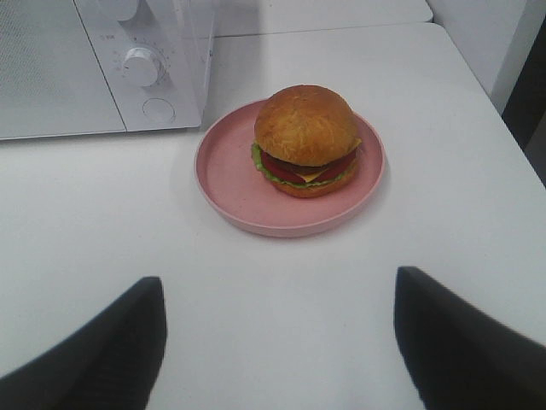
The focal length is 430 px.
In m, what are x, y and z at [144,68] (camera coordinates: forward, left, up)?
(0.441, 0.133, 0.124)

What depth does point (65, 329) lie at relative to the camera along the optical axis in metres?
0.373

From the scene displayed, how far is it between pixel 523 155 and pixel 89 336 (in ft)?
1.693

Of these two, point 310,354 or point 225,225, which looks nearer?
point 310,354

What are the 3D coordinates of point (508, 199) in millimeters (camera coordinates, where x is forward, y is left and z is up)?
(444, -243, -10)

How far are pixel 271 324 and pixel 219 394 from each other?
0.068m

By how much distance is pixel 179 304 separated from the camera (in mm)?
383

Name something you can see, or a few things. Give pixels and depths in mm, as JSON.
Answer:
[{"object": "wall", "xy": [490, 35], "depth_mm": 550}, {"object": "burger", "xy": [307, 141], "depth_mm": 393}, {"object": "pink plate", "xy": [229, 183], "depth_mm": 471}]

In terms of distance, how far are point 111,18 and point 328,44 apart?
1.179 feet

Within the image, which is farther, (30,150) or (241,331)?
(30,150)

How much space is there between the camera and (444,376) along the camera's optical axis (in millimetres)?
92

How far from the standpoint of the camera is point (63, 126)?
513mm

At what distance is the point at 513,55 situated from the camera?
519 millimetres

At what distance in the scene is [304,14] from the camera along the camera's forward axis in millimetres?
734

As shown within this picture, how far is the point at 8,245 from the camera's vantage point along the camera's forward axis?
0.436 meters

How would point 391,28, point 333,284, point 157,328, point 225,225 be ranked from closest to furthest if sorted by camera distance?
point 157,328
point 333,284
point 225,225
point 391,28

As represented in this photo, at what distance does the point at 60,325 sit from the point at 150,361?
32.0 centimetres

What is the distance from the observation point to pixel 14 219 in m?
0.459
